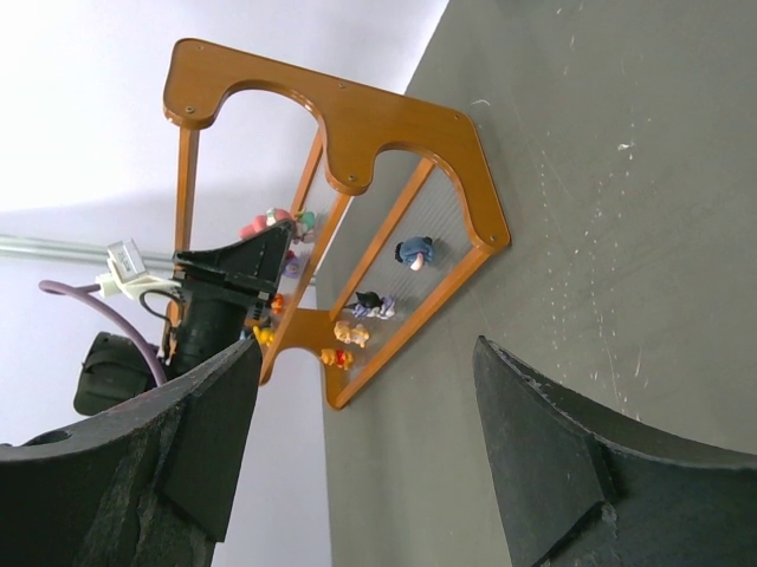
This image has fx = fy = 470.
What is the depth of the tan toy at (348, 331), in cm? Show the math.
Actual size ≈ 5.5 cm
Edges: (334, 327), (369, 338)
Apparent size = √((369 − 334)² + (338 − 327)²) = 37 px
Distance from the camera = focal length × actual size ÷ apparent size = 470 × 5.5 ÷ 37 = 69.9 cm
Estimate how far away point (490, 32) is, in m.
0.504
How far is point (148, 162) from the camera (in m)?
0.820
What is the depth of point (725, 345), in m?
0.249
